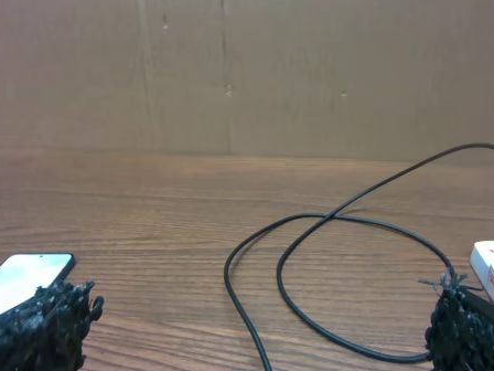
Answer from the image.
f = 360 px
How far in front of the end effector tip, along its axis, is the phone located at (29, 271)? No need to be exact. Approx. 22 cm.
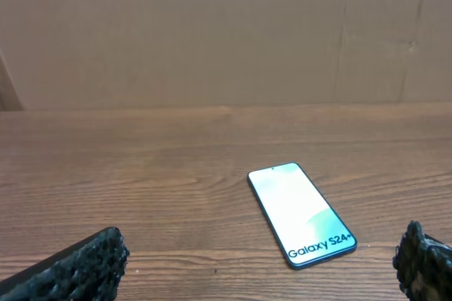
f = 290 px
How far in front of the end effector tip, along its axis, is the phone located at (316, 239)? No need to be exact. Approx. 15 cm.
